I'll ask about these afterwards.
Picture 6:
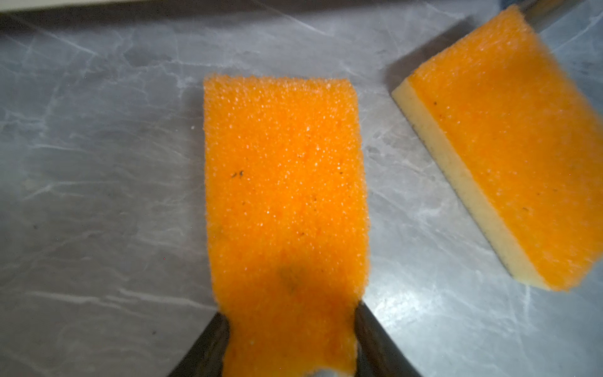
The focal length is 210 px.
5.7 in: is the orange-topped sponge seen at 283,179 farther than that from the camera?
no
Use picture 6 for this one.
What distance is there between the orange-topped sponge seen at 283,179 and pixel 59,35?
5.7 in
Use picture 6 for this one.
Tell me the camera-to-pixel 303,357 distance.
3.2 in
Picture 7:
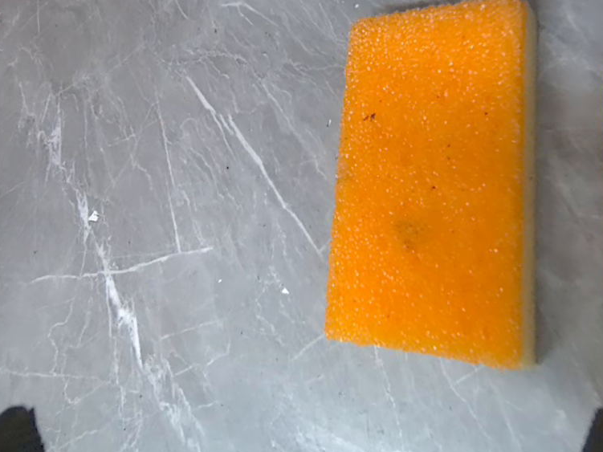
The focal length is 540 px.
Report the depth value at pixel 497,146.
6.8 in
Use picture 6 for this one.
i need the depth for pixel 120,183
4.2 in
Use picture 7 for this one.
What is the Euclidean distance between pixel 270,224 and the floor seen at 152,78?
4.8 in
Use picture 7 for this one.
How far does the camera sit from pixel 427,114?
7.4 in
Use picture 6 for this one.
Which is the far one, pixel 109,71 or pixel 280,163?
pixel 109,71
